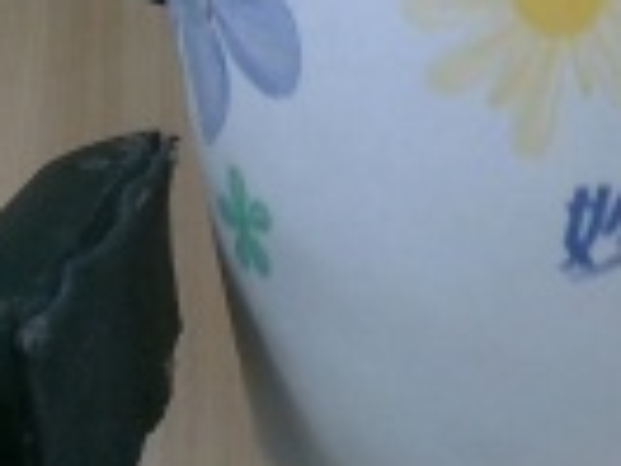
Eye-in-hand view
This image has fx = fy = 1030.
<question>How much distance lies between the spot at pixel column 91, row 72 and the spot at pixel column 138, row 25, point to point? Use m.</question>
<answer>0.022 metres.</answer>
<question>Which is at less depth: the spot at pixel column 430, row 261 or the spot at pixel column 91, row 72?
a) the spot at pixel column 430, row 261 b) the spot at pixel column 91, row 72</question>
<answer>a)</answer>
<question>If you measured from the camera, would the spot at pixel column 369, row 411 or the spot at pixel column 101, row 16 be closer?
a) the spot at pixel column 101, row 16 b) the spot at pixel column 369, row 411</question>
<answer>b)</answer>
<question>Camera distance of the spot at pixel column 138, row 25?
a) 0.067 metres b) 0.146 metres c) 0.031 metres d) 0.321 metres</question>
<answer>d)</answer>
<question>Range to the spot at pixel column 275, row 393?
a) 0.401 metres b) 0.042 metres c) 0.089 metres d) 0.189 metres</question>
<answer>c)</answer>
